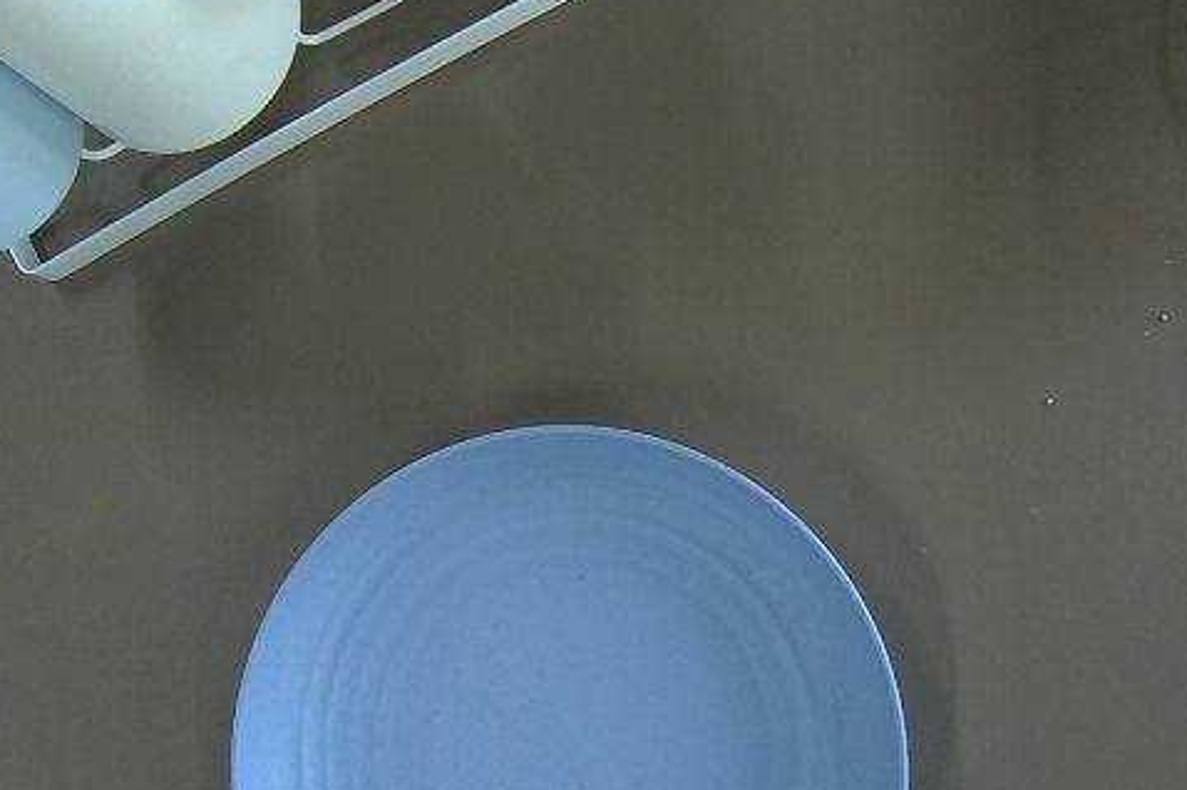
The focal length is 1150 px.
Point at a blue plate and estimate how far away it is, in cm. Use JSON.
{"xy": [569, 778], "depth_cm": 40.5}
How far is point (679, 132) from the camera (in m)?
0.413
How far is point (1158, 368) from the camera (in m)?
0.400
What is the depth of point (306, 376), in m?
0.419
